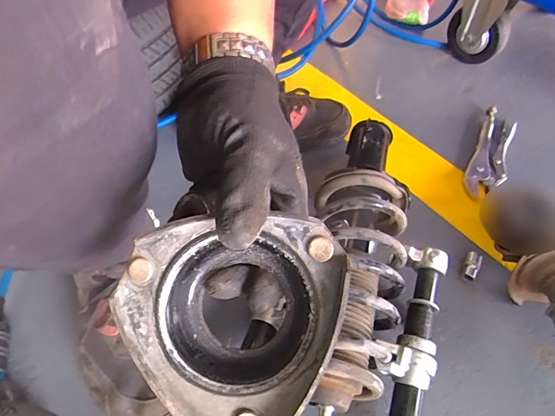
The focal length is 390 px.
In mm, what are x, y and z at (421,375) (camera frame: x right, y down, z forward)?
(150, 174, 398)

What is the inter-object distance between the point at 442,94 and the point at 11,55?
34.97 inches

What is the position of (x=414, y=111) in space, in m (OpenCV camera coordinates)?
(0.319, -0.224, 0.887)

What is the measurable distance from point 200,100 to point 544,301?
1.687ft

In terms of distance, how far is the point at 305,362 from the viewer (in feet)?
0.70

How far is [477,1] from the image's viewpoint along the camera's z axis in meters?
0.77

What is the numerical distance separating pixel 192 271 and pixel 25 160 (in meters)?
0.11

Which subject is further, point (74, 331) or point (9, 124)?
point (74, 331)

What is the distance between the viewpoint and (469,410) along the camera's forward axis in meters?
0.44

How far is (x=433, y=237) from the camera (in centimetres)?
59.5

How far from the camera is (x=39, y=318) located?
501mm

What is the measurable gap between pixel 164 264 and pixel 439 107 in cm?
80.2

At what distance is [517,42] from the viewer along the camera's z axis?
38.31 inches

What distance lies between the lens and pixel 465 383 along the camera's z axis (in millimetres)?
453

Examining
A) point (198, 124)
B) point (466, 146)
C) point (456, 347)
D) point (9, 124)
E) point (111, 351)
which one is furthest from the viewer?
point (466, 146)

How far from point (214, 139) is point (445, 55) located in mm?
843

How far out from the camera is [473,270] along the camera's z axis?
51.8 centimetres

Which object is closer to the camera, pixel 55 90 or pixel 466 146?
pixel 55 90

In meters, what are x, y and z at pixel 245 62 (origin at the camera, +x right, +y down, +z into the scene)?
(-0.020, -0.093, 0.252)

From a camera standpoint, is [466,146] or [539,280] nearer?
[539,280]

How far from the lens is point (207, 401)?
22.1 cm

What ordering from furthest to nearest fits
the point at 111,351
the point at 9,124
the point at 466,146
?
the point at 466,146, the point at 111,351, the point at 9,124

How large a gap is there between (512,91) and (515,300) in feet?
2.02
